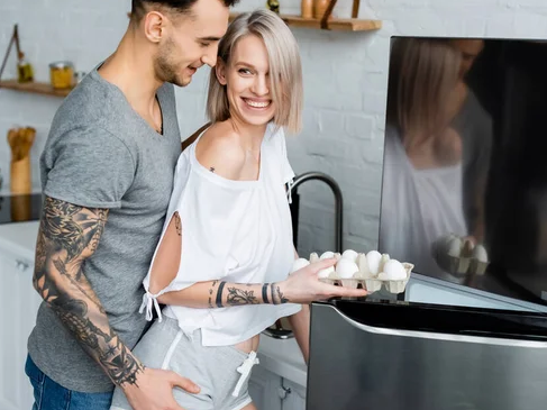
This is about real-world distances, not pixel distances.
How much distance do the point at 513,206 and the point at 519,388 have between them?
287 millimetres

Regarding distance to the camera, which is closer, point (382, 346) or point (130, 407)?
point (382, 346)

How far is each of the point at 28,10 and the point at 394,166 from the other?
2.56m

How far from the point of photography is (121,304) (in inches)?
59.0

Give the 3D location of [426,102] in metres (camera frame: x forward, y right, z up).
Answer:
(1.41, 0.26, 0.17)

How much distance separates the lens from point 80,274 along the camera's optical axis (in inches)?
54.0

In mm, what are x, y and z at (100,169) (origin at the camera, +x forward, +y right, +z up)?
(1312, -272, 56)

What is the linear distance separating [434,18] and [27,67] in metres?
2.08

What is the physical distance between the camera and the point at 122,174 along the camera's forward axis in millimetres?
1347

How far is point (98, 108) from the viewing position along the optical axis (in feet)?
4.43

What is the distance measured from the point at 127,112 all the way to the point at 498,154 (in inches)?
23.9

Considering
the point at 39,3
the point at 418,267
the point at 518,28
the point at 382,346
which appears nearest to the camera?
the point at 382,346

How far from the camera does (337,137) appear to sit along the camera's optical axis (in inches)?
92.4

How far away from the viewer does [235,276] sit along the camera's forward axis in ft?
4.79

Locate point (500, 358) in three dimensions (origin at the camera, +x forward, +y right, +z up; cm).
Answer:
(119, 33, -22)

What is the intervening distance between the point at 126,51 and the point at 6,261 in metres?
1.56

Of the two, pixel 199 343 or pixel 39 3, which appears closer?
pixel 199 343

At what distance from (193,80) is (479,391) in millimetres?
1806

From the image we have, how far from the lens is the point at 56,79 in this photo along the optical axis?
329 centimetres

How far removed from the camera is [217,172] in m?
1.41

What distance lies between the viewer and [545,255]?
1282 millimetres

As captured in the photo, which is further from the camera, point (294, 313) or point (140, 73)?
point (294, 313)

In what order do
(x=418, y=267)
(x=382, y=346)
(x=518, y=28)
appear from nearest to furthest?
1. (x=382, y=346)
2. (x=418, y=267)
3. (x=518, y=28)
